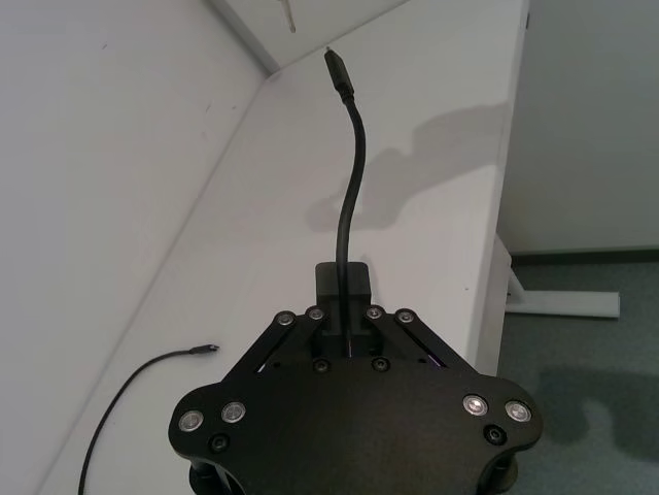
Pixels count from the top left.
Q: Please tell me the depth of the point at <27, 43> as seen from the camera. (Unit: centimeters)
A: The camera is 44.3 cm from the point at <27, 43>.
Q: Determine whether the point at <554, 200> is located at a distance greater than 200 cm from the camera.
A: No.
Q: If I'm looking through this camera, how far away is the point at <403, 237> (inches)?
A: 11.1 in or so.
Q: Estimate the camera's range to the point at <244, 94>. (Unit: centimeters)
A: About 69.8 cm.
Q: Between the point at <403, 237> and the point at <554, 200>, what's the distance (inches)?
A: Best guess: 26.8 in.
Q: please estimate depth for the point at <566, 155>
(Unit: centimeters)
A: 72.7 cm, roughly.
